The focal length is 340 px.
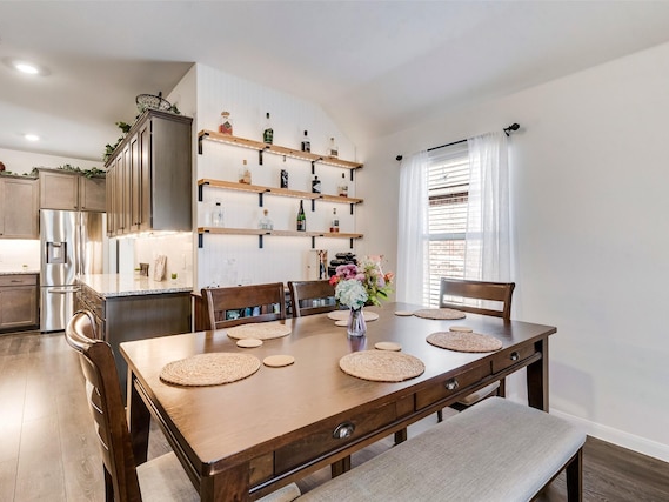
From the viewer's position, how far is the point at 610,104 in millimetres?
2286

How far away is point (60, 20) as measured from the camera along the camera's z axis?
236 centimetres

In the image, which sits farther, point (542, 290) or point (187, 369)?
point (542, 290)

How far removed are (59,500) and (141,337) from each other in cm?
120

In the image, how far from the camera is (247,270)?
3.23m

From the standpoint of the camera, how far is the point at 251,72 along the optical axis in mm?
3072

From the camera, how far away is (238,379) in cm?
106

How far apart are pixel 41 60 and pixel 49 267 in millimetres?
3218

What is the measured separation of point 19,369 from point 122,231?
1680 millimetres

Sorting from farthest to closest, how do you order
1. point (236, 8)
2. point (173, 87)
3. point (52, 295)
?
point (52, 295) → point (173, 87) → point (236, 8)

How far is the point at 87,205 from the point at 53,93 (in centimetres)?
228

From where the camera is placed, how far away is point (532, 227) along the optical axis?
264cm

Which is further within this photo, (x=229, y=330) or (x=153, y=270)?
(x=153, y=270)

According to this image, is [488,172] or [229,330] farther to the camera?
[488,172]

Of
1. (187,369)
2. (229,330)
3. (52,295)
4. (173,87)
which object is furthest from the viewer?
(52,295)

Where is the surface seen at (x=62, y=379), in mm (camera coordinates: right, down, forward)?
(-2561, 1208, 3206)

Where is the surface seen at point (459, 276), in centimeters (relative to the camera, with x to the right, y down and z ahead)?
(112, 23, 308)

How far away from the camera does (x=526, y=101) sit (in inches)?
105

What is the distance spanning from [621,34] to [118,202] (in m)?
4.79

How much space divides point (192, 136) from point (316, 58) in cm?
128

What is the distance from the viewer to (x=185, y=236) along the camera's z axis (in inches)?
129

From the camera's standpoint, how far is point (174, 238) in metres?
3.56

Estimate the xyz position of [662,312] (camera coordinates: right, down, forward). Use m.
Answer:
(1.98, 0.37, 2.08)
